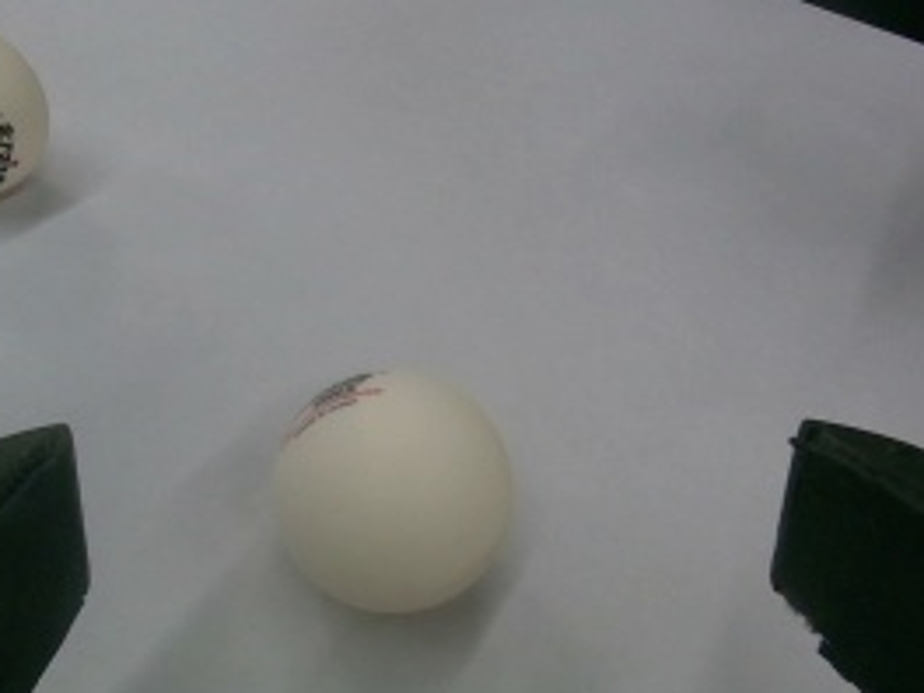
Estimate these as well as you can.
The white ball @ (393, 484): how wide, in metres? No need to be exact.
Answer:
Roughly 0.04 metres.
